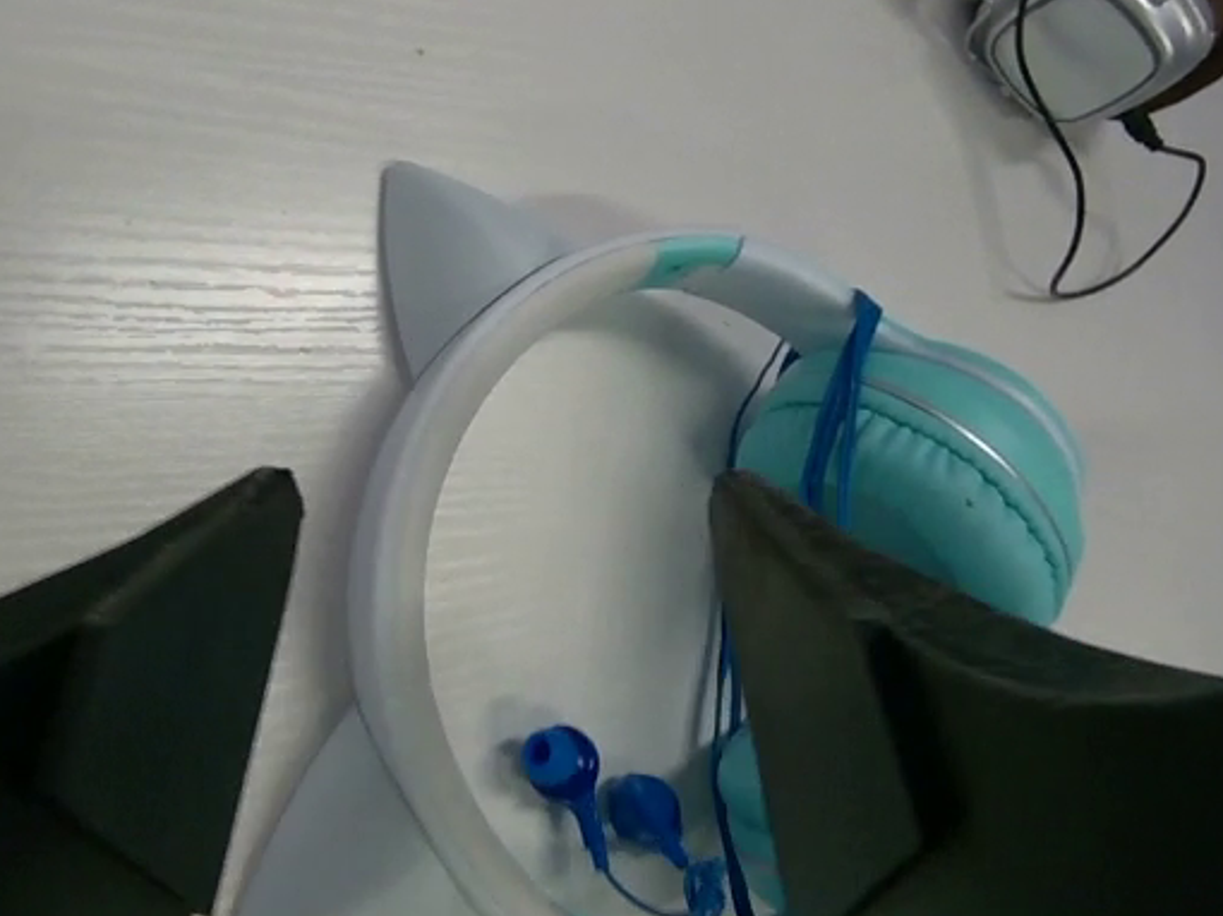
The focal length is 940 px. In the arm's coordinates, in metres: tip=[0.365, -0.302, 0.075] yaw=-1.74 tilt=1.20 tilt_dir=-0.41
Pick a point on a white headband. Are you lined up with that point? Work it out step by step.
White headband: at (392, 591)
Spot straight below the gripper: (359, 522)
Error right in the image ~ 0.007 m
Error up in the image ~ -0.014 m
Image right, in the arm's axes = (cos(yaw), sin(yaw)) = (cos(-1.74), sin(-1.74)) = (-0.168, -0.986)
Image up, in the arm's axes = (-sin(yaw), cos(yaw)) = (0.986, -0.168)
Move = error right * image right + error up * image up = 0.007 * (-0.168, -0.986) + (-0.014) * (0.986, -0.168) = (-0.015, -0.005) m
Target = tip + move = (0.365, -0.302) + (-0.015, -0.005) = (0.350, -0.307) m
Length of the move = sqrt((-0.015)**2 + (-0.005)**2) = 0.016 m
Lined up (within 0.02 m)? 0.016 < 0.02, so yes
